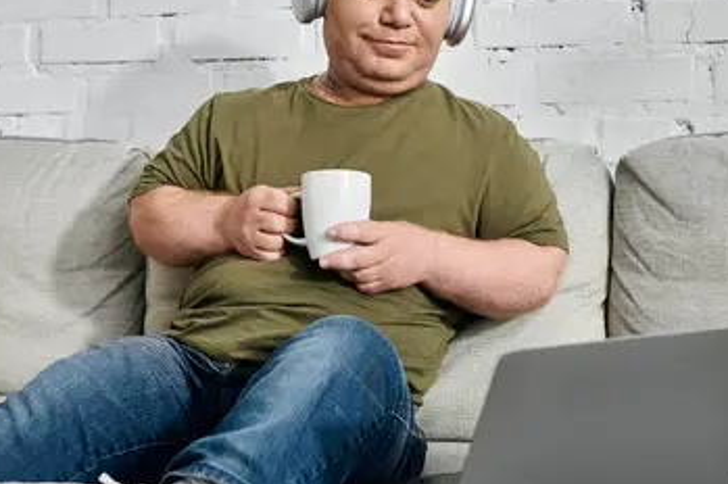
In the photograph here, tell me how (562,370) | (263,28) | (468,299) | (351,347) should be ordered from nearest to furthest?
(562,370), (351,347), (468,299), (263,28)

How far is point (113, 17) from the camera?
7.25 feet

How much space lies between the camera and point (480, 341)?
160 cm

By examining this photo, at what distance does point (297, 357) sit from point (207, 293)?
348 mm

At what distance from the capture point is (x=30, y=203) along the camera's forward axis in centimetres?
184

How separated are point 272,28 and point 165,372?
0.92 metres

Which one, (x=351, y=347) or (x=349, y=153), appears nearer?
(x=351, y=347)

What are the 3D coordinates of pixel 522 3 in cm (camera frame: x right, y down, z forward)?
(25, -37, 200)

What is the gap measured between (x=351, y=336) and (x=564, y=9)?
0.93 m

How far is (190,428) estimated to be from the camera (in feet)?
4.43

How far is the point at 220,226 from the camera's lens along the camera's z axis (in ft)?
5.04

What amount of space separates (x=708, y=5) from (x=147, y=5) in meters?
0.93

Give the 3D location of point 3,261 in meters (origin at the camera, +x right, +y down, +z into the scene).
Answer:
(-0.52, 0.03, 1.82)

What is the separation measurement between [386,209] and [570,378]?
1.85ft

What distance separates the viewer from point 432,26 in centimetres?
162

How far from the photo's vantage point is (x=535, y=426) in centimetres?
103

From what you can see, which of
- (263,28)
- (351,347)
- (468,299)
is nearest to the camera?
(351,347)

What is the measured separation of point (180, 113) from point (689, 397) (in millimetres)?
1268

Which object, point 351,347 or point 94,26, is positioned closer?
point 351,347

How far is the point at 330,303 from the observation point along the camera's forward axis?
4.79 ft

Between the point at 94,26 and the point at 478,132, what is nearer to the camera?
the point at 478,132

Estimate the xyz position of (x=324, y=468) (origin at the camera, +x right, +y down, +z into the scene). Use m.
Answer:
(-0.04, 0.20, 1.15)

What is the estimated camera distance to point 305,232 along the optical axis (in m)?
1.39
